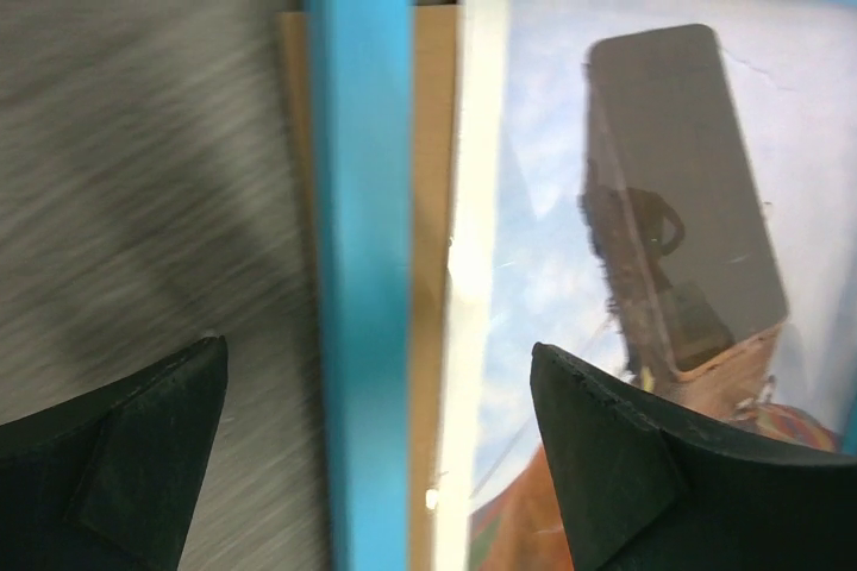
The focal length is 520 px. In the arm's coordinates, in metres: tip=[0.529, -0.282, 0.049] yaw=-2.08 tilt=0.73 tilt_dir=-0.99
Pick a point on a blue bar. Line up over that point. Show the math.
Blue bar: at (360, 29)
Going straight down, the gripper lands at: (375, 348)
Offset right in the picture ≈ -0.007 m
Offset up in the picture ≈ 0.084 m
Picture right, in the arm's axes = (cos(yaw), sin(yaw)) = (cos(-2.08), sin(-2.08)) = (-0.487, -0.873)
Picture up, in the arm's axes = (-sin(yaw), cos(yaw)) = (0.873, -0.487)
Move = offset right × picture right + offset up × picture up = -0.007 × (-0.487, -0.873) + 0.084 × (0.873, -0.487) = (0.077, -0.035) m
Goal = tip + move = (0.529, -0.282) + (0.077, -0.035) = (0.606, -0.317) m
Length of the move = √(0.077² + (-0.035)²) = 0.085 m
Lined up before the move (within 0.02 m)? 0.085 ≥ 0.02, so no
